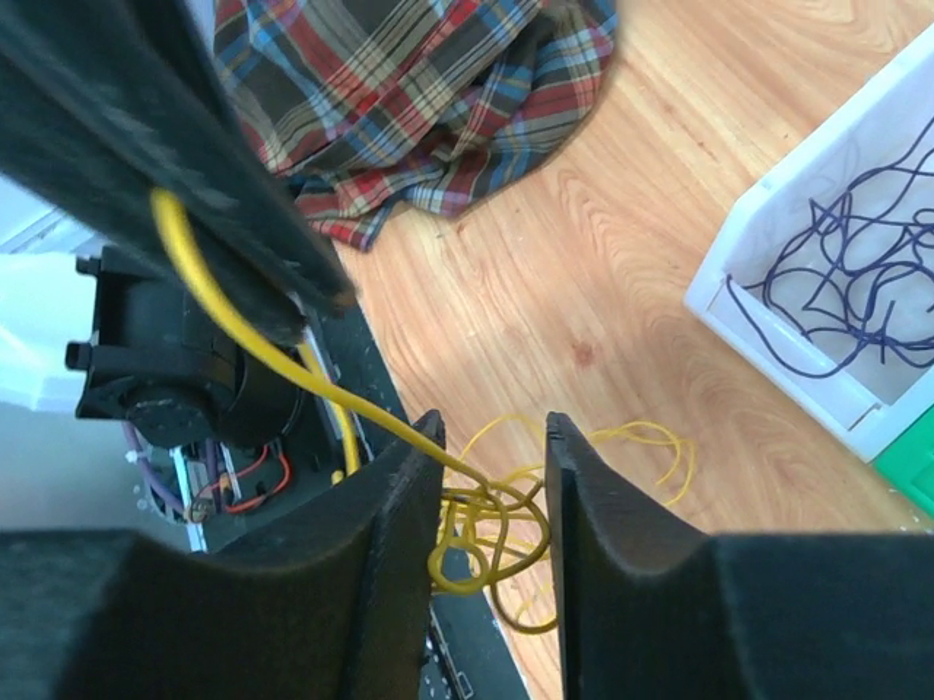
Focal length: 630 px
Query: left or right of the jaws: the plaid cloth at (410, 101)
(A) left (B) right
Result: (A) left
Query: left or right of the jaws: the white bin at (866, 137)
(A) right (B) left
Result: (A) right
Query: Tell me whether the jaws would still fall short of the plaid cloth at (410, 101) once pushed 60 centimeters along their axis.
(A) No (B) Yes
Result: (A) No
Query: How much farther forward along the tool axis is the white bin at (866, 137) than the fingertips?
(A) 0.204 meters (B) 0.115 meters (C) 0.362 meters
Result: (A) 0.204 meters
